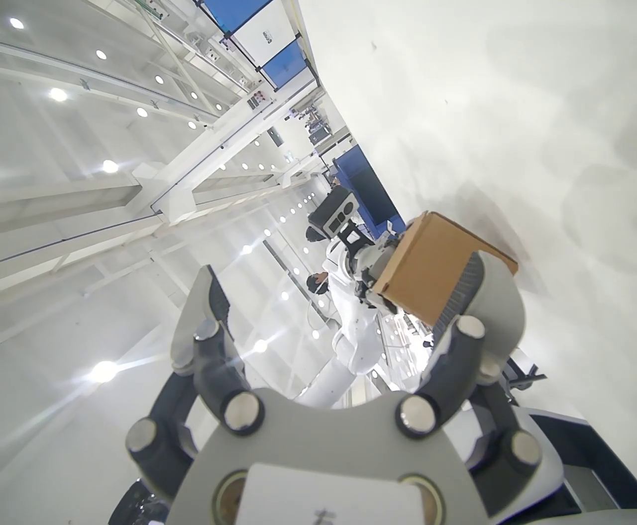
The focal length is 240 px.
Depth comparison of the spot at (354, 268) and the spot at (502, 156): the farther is the spot at (354, 268).
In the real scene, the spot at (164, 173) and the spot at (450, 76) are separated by 555.0 cm, point to point.
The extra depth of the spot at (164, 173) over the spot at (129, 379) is 123.4 cm.
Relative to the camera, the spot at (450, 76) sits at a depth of 14.1 cm.
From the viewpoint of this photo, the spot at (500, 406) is 7.0 cm away.
